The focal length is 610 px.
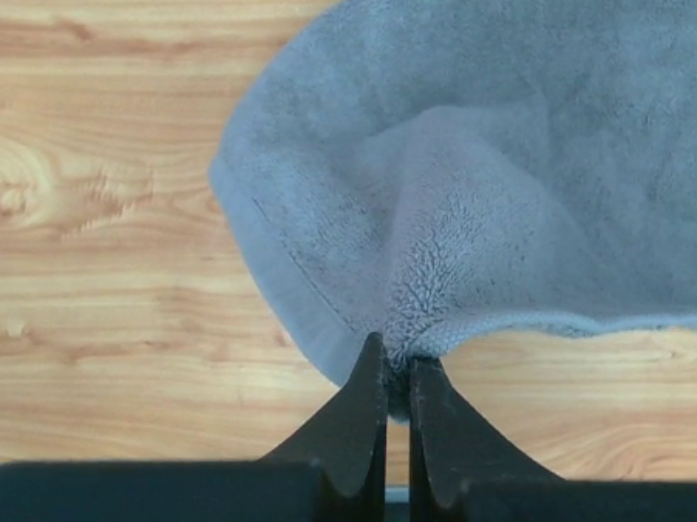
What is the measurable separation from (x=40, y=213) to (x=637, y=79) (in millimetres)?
333

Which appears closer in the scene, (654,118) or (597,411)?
(654,118)

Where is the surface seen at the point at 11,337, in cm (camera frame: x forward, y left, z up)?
(36.7, 19.5, -4.5)

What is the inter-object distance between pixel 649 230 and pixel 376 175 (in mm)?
150

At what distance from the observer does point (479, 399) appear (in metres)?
0.340

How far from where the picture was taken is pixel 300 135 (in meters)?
0.311

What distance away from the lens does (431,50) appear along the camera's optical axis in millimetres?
310

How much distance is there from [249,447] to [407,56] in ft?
0.782

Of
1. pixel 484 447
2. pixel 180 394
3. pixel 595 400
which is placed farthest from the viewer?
pixel 180 394

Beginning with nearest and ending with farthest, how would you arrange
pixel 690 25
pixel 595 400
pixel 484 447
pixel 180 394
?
pixel 484 447
pixel 690 25
pixel 595 400
pixel 180 394

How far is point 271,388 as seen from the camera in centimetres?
35.4

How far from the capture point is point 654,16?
0.295 metres

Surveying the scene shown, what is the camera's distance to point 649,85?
0.300m

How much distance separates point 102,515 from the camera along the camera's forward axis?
0.033 m

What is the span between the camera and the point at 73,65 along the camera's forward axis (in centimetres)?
33.9

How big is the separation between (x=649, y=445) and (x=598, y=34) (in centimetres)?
23.1

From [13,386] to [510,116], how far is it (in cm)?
32.5

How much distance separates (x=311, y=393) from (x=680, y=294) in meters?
0.212

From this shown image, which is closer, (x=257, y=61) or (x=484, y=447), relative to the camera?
(x=484, y=447)

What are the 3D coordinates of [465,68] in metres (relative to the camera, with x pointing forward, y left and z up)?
(0.310, -0.061, 0.100)

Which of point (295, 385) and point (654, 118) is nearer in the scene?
point (654, 118)

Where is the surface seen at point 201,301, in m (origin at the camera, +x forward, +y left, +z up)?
(0.351, 0.082, -0.023)

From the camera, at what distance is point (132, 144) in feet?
1.122
